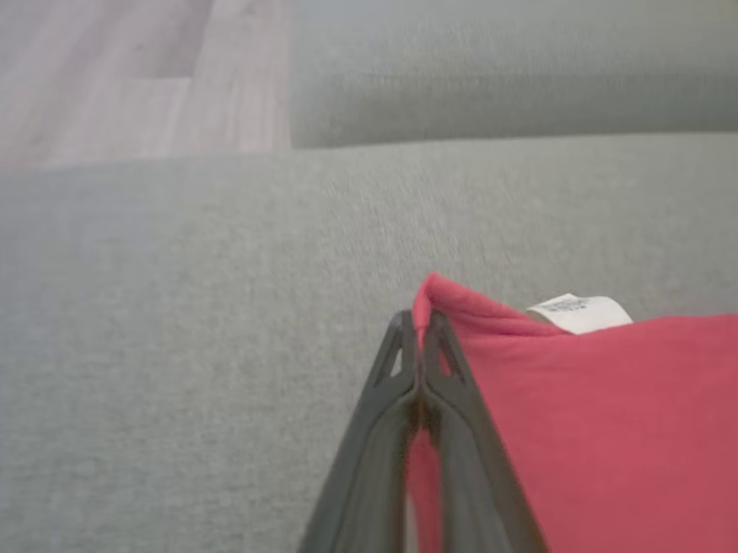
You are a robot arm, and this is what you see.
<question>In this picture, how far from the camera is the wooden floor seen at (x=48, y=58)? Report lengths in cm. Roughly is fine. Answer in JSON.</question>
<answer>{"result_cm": 103}</answer>
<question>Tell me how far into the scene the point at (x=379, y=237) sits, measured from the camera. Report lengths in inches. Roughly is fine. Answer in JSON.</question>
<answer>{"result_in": 8}</answer>
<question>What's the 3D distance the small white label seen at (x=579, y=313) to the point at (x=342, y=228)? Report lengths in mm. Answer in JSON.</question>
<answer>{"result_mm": 110}</answer>
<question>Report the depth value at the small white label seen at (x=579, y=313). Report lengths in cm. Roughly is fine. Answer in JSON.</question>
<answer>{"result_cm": 15}</answer>
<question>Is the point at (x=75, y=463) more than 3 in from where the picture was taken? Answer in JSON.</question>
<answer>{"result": true}</answer>
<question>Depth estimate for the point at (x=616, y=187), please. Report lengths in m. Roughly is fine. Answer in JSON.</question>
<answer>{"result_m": 0.21}</answer>
